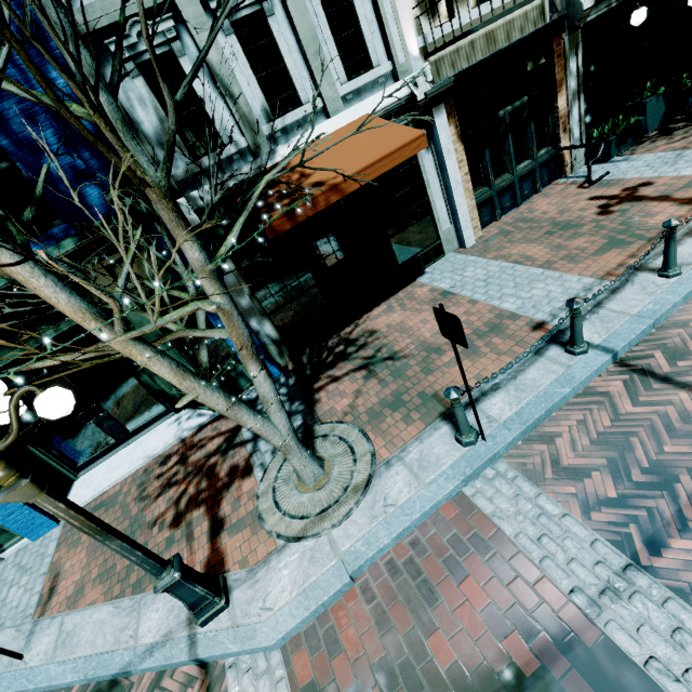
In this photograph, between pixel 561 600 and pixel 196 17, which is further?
pixel 196 17

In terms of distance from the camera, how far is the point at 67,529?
6.40 meters

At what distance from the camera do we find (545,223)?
309 inches

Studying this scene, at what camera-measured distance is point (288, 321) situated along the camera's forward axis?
7527 millimetres

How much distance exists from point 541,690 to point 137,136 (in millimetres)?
7942

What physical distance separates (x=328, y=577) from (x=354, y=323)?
5.15 m

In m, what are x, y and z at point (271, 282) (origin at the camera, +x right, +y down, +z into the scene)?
(-1.51, -1.29, 7.05)

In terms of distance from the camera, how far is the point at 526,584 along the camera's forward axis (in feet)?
10.3

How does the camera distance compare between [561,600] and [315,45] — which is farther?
[315,45]

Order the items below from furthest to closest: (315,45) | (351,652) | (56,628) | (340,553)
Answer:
(315,45), (56,628), (340,553), (351,652)

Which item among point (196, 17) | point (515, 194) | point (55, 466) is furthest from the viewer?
point (515, 194)

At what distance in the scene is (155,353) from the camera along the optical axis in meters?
3.33

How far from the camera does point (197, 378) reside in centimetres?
362

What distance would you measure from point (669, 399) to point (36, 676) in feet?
27.1

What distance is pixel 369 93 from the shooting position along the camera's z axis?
6703mm

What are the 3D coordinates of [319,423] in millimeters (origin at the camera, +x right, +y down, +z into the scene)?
(-441, 1286, 5754)

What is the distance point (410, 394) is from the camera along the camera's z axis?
5434 mm

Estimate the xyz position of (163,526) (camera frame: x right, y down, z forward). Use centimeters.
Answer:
(-287, 283, 545)

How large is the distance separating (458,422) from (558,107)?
8.74m

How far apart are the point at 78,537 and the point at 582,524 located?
7.69 metres

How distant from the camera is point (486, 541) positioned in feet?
11.6

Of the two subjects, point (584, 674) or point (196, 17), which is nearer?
point (584, 674)

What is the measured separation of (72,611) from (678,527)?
287 inches
